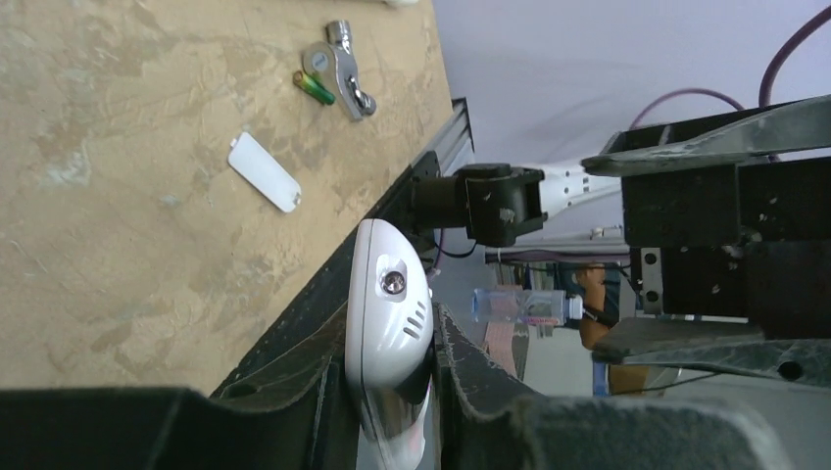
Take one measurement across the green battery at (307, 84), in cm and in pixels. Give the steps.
Physical size: about 4.0 cm
Endpoints: (294, 74), (333, 103)
Apparent size = sqrt((333 - 294)^2 + (103 - 74)^2) = 49 px
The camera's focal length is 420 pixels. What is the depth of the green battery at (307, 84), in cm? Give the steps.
Depth = focal length * physical size / apparent size = 420 * 4.0 / 49 = 34.3 cm
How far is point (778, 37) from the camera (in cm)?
55.9
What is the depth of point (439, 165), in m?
0.610
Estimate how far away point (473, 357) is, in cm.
9.3
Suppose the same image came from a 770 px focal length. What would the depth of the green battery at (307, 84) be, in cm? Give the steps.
Depth = focal length * physical size / apparent size = 770 * 4.0 / 49 = 62.9 cm
